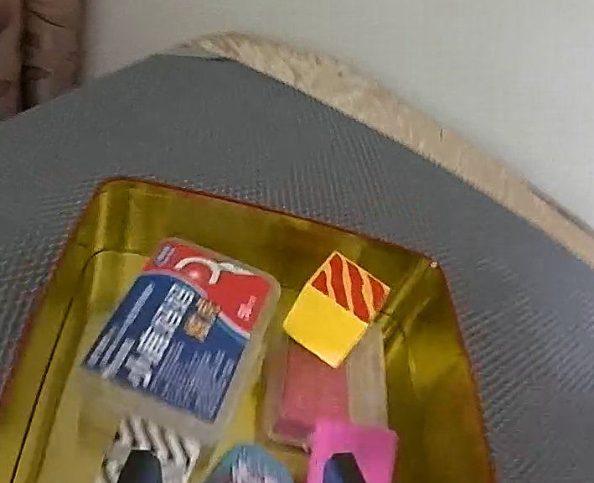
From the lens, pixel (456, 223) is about 395mm away.
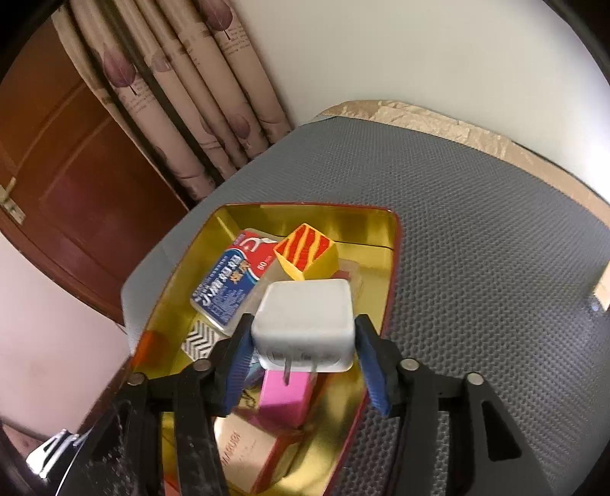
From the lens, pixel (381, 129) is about 316mm away.
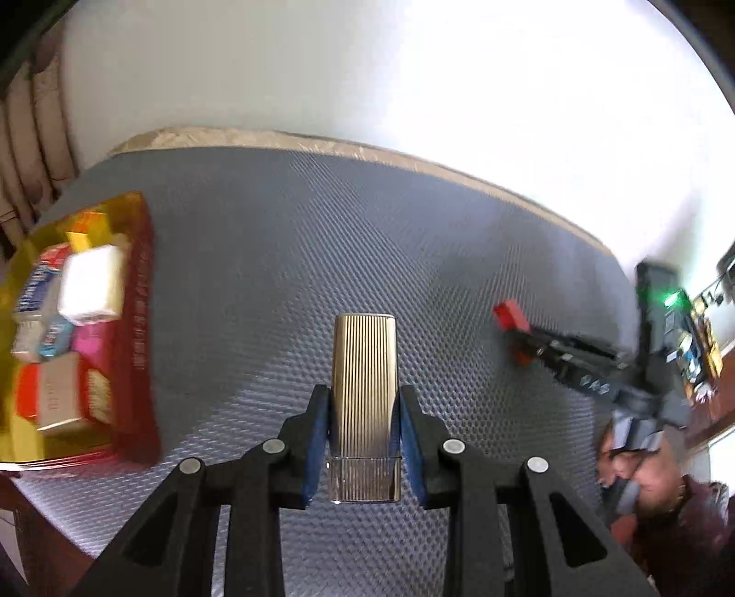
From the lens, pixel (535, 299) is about 302mm away.
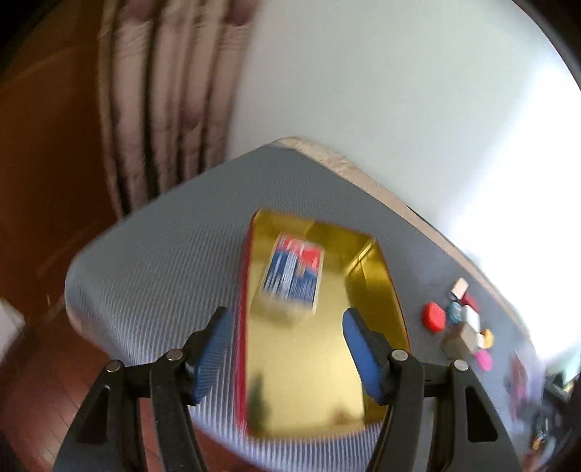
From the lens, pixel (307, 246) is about 259mm away.
